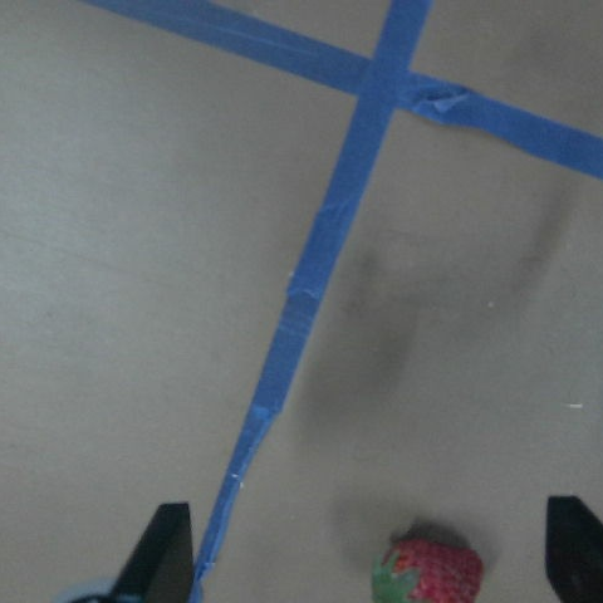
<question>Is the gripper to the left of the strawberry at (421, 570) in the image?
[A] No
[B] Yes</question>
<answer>B</answer>
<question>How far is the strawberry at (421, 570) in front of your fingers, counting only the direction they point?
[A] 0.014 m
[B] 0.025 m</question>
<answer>A</answer>
